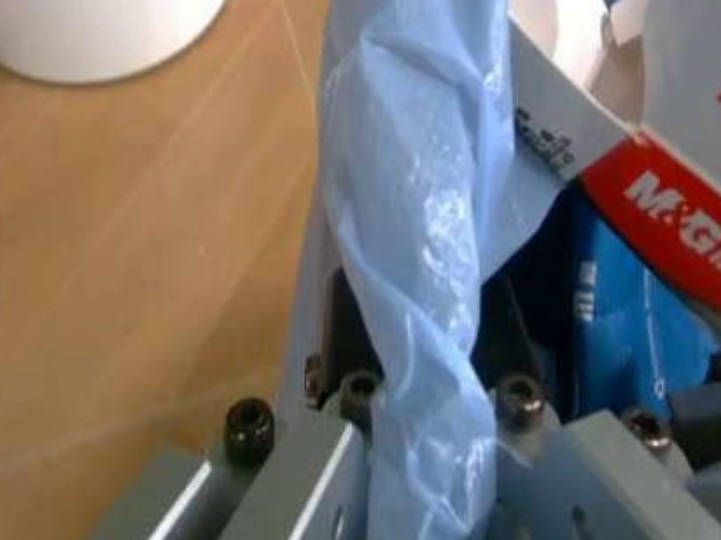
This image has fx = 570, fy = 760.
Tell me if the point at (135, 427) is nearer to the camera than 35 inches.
Yes
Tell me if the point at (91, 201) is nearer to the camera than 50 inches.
Yes
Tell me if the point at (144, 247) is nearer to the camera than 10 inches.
No
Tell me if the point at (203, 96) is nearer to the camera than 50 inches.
Yes
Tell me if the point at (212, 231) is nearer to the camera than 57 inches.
Yes
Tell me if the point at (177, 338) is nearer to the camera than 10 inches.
No
